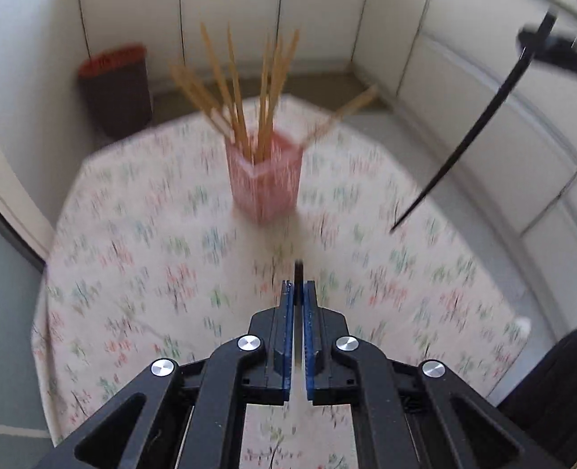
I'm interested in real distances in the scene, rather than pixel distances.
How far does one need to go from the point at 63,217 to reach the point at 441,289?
0.599 m

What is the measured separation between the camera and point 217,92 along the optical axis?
1.047 metres

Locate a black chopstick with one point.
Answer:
(299,270)

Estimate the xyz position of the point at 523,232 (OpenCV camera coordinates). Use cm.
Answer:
(69.9, 0.4, 60.4)

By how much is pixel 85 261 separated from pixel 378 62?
1.256 metres

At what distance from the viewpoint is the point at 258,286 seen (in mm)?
324

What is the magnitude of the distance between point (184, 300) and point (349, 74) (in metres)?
1.395

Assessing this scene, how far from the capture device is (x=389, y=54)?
0.920m

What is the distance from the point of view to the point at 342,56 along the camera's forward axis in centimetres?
115.4

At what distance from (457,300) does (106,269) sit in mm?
481

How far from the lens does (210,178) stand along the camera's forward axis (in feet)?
1.358

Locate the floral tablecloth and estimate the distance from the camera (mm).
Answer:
[144, 242], 343 mm

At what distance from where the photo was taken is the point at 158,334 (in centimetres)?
27.7

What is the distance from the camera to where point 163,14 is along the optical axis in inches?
28.33

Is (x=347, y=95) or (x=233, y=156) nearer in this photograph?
(x=233, y=156)

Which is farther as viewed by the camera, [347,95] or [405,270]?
[347,95]

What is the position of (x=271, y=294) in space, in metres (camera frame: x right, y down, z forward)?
(-0.021, 0.071, 0.321)

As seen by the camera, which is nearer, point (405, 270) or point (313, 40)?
point (405, 270)

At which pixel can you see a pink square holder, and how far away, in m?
(265, 180), 0.312 m

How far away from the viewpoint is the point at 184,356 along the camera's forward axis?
0.879 feet
